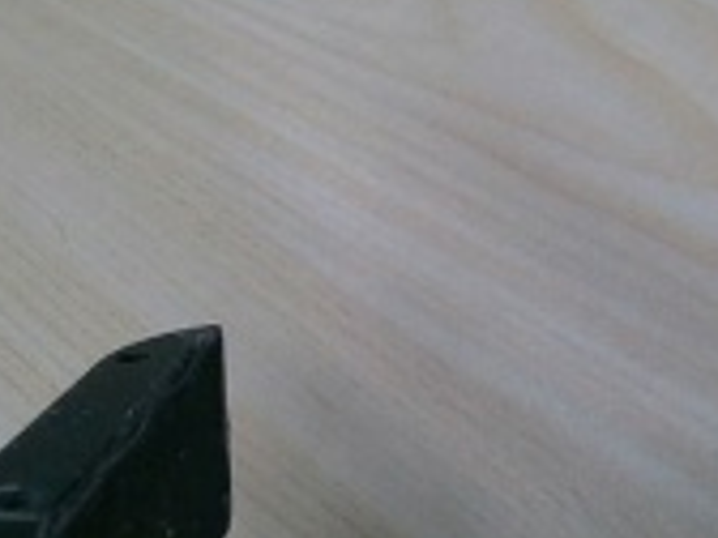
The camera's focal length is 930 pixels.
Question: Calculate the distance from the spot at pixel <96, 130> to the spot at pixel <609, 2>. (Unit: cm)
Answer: About 8.9 cm, straight-line.

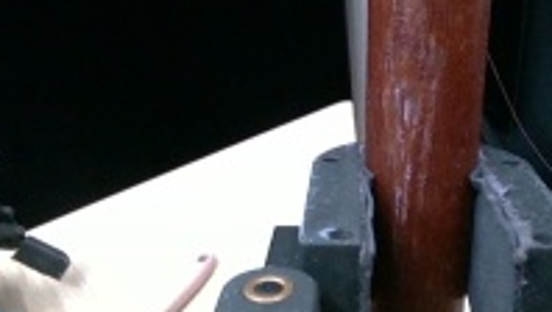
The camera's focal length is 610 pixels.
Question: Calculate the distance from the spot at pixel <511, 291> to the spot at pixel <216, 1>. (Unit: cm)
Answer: About 131.8 cm, straight-line.

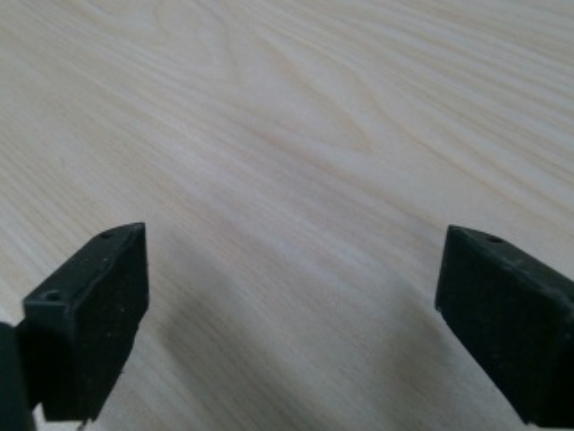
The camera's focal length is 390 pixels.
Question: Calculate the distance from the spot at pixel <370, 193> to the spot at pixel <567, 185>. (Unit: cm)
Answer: About 6.3 cm, straight-line.

